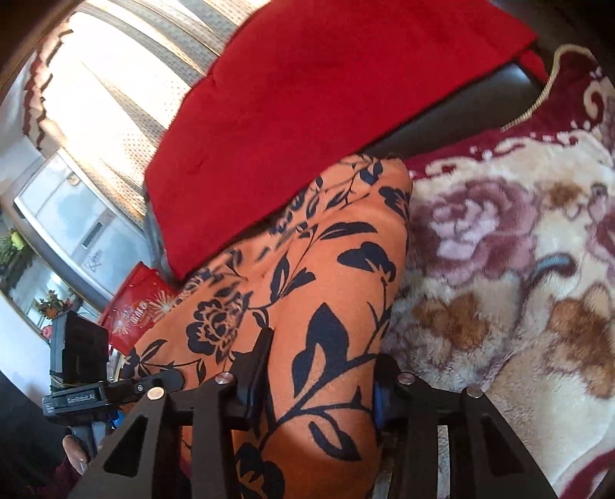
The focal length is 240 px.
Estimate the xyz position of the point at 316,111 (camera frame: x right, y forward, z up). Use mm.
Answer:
(11, 349, 274)

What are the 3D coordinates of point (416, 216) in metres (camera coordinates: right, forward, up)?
(0.100, 0.202, 0.048)

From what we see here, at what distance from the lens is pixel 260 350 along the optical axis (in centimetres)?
9.3

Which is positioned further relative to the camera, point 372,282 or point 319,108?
point 319,108

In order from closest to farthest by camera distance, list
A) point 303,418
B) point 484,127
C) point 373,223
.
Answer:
1. point 303,418
2. point 373,223
3. point 484,127

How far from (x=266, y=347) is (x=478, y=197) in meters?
0.204

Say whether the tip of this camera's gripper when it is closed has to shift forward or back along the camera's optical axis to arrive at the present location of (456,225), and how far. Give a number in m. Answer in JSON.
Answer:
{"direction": "forward", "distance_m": 0.035}

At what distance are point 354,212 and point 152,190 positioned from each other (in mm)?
955

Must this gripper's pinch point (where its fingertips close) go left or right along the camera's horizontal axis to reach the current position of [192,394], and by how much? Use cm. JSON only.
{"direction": "left", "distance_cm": 4.4}

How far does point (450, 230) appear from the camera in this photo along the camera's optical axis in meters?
0.166

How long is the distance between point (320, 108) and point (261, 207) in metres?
0.240

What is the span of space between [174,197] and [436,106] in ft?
2.510

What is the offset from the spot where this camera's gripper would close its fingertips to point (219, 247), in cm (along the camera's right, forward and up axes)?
(-24.7, 48.0, 9.5)

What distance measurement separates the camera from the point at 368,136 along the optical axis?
1.052ft

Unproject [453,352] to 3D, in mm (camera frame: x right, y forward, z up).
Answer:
(84, 114, -49)

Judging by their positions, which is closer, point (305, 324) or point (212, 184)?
point (305, 324)

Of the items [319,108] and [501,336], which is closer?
[501,336]

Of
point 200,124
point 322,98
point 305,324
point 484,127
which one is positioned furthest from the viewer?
point 200,124

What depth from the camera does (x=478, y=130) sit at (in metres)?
0.220

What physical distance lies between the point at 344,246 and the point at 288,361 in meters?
0.057

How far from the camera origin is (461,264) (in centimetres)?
14.3

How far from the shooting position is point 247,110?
41.7 centimetres

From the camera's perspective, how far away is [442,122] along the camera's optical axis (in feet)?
0.819

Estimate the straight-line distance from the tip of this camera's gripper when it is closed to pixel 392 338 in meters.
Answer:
0.059

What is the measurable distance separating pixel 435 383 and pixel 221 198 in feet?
1.893

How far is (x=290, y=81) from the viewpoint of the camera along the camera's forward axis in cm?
34.4

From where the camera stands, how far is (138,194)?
1041mm
